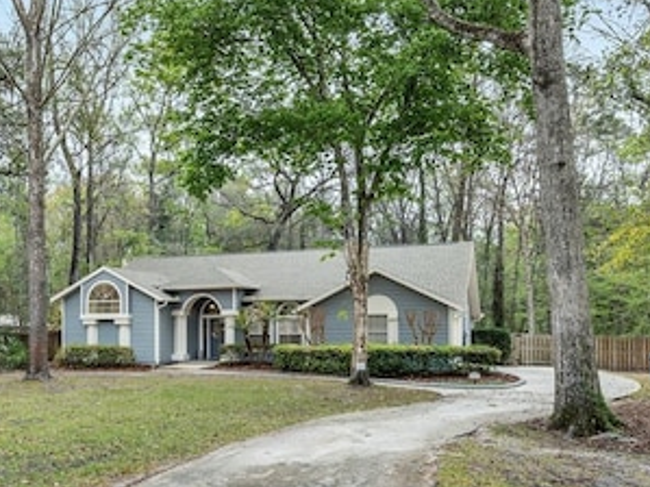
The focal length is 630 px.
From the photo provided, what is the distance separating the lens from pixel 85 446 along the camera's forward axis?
646 cm

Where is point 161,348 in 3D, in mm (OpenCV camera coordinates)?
(-5880, 3786, 21874)

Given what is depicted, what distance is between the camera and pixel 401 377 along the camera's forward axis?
1786 cm

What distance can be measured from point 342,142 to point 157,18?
181 inches

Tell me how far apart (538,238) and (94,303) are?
67.6ft

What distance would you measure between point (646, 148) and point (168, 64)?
391 inches

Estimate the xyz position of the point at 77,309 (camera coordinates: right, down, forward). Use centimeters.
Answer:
(-918, 241, 2209)

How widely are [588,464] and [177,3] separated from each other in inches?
432

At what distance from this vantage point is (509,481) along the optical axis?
5801 mm

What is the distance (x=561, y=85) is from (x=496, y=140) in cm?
542

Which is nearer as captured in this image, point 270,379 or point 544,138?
point 544,138

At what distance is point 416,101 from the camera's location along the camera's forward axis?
530 inches

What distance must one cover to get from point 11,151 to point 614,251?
19.4 m

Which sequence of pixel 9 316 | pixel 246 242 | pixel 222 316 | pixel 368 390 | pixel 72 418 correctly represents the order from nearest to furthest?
pixel 72 418 → pixel 368 390 → pixel 222 316 → pixel 9 316 → pixel 246 242

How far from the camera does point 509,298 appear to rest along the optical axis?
38.7 meters

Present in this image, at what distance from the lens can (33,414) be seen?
8643 millimetres

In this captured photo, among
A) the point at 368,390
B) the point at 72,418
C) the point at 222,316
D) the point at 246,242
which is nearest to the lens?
the point at 72,418

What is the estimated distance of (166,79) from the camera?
45.3 ft

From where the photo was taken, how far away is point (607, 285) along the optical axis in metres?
30.2

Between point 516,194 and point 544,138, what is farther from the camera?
point 516,194

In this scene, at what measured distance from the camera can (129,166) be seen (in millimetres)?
30230

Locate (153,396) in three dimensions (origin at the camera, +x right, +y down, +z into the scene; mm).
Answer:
(-3175, 2832, 11115)
